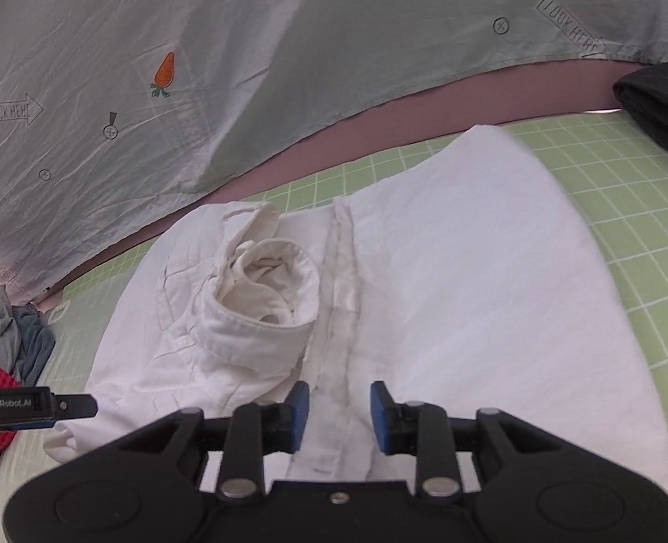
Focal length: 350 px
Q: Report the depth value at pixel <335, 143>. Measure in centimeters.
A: ~45 cm
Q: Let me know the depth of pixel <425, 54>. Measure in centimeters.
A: ~37 cm
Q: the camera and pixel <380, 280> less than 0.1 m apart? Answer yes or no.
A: no
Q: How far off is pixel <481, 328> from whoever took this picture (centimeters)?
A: ~20 cm
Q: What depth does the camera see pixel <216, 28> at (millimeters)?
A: ~331 mm
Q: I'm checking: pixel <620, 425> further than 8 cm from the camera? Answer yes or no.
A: yes
